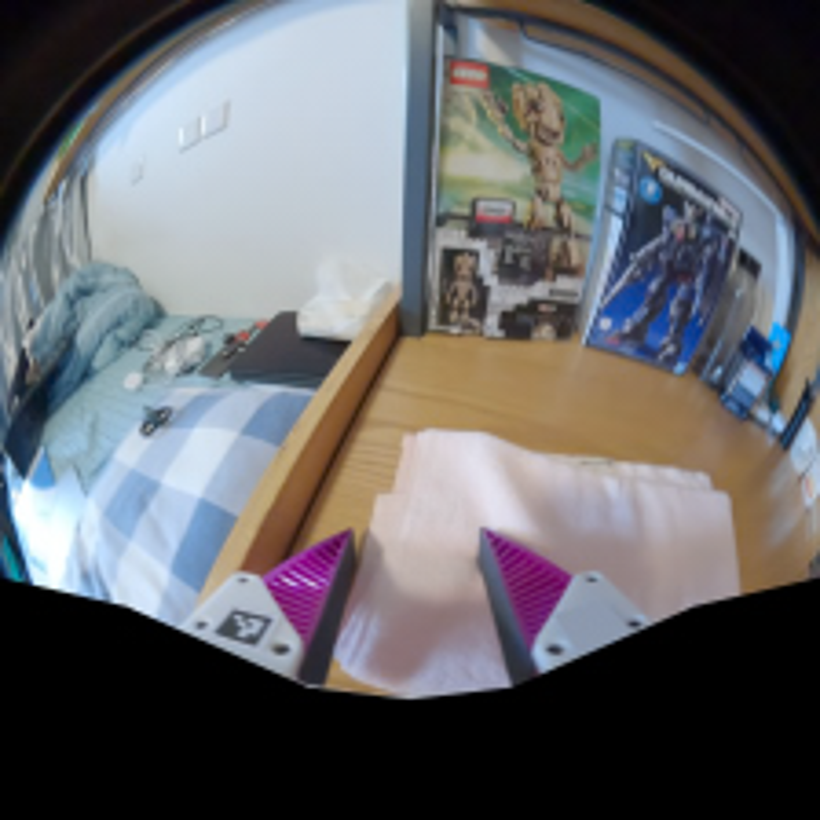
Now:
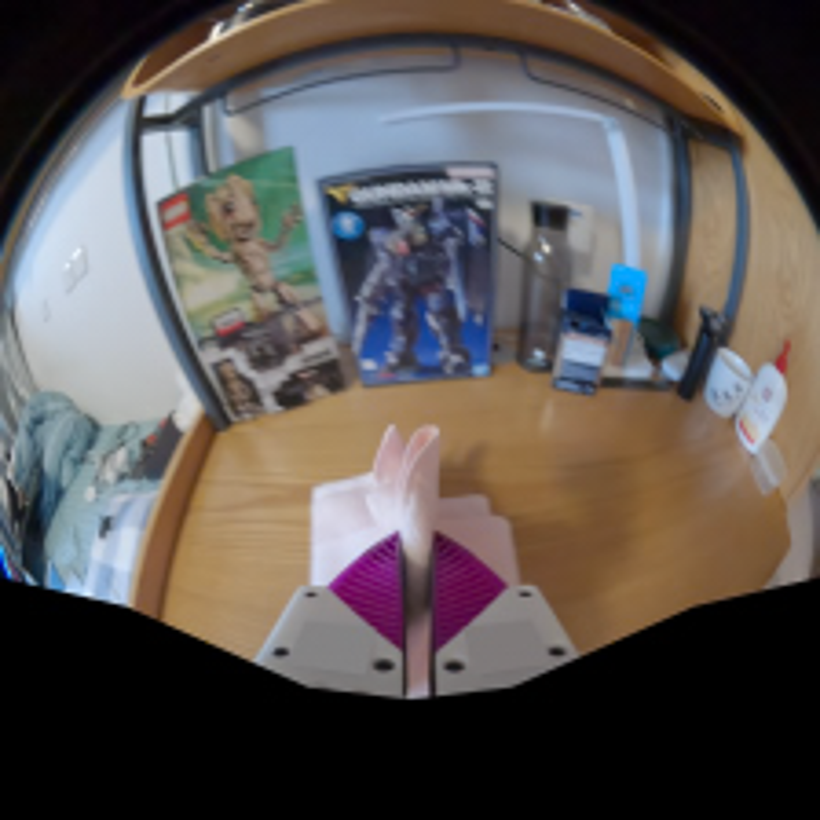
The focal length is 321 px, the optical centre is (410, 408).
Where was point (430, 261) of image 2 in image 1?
[691, 256]
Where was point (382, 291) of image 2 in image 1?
[652, 261]
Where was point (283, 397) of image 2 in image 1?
[509, 322]
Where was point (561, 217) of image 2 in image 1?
[756, 269]
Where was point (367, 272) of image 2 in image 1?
[650, 239]
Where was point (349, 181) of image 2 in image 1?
[661, 158]
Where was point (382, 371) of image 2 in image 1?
[612, 335]
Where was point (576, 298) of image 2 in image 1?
[753, 336]
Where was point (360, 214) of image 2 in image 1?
[662, 188]
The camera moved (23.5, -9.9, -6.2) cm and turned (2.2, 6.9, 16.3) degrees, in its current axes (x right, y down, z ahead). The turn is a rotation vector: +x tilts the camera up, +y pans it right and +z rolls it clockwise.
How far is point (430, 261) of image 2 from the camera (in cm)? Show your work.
Match in image 1: (691, 256)
Lens distortion: too large to triangulate
Depth ≈ 34.5 cm
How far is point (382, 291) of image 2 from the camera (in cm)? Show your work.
Match in image 1: (652, 261)
Lens distortion: too large to triangulate
Depth ≈ 37.1 cm
